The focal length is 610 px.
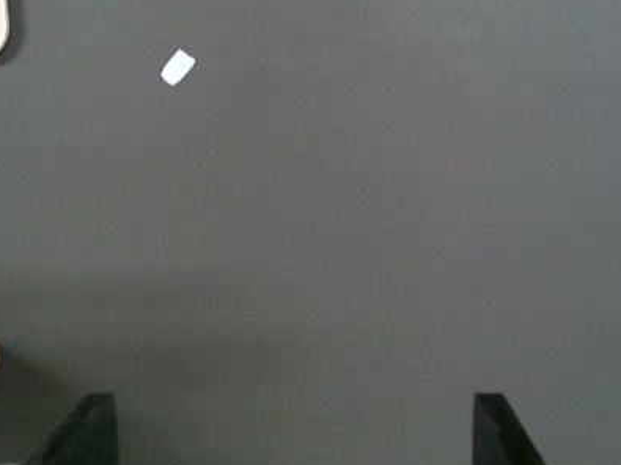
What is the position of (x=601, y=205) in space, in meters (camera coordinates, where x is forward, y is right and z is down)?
(0.555, 0.271, -0.026)

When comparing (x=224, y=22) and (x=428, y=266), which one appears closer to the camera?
(x=224, y=22)

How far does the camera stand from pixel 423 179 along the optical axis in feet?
1.80

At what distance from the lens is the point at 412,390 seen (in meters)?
0.60

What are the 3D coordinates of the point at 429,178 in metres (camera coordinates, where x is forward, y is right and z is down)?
(0.549, 0.109, -0.050)

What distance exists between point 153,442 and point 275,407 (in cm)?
12.7

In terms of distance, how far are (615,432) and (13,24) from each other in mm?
689

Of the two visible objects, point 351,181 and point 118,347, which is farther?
point 118,347

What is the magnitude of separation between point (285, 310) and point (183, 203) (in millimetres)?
138

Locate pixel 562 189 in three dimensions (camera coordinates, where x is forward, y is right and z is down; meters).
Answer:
(0.551, 0.232, -0.040)

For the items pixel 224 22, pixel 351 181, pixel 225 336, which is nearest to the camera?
pixel 224 22

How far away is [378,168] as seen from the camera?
54.7cm

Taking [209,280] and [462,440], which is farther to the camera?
[462,440]

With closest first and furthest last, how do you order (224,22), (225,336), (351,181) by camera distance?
(224,22)
(351,181)
(225,336)

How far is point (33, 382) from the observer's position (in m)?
0.60

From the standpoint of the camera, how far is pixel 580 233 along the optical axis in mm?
561

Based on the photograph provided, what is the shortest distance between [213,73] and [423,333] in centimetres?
31.2

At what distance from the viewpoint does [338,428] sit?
609 mm

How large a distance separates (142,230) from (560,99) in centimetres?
39.8

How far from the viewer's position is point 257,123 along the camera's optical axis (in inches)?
21.17

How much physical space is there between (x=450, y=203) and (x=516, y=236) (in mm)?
71

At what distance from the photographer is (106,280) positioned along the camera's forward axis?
0.57 meters

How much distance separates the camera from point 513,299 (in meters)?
0.58
